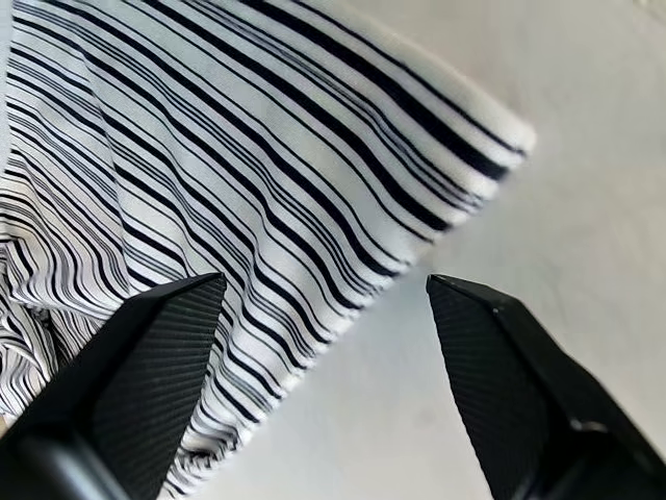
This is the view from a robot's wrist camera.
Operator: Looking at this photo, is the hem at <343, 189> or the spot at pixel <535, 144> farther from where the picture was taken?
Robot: hem at <343, 189>
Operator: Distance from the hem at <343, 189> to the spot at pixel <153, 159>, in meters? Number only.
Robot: 0.104
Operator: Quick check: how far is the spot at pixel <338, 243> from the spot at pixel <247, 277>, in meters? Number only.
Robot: 0.047
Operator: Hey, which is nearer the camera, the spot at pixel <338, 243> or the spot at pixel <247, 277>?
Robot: spot at pixel <338, 243>
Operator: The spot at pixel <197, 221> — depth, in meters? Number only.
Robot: 0.142
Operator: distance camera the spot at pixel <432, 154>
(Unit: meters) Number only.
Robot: 0.084
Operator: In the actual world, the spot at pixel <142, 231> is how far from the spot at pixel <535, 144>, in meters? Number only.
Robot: 0.169
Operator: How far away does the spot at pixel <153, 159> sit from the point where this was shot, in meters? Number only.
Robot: 0.149
